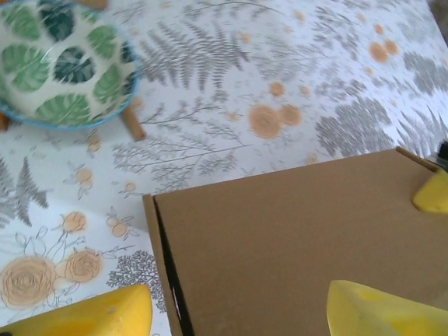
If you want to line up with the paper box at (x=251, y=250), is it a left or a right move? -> Right
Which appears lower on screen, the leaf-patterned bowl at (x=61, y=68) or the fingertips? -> The fingertips
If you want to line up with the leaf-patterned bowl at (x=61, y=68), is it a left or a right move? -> Left
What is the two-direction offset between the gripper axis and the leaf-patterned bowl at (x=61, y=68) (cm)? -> Left 17 cm, up 5 cm
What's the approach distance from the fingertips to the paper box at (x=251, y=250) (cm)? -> 11 cm
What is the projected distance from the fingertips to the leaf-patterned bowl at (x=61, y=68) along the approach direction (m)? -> 0.24 m
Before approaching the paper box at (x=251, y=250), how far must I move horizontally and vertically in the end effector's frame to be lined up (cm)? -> Right 1 cm, down 7 cm
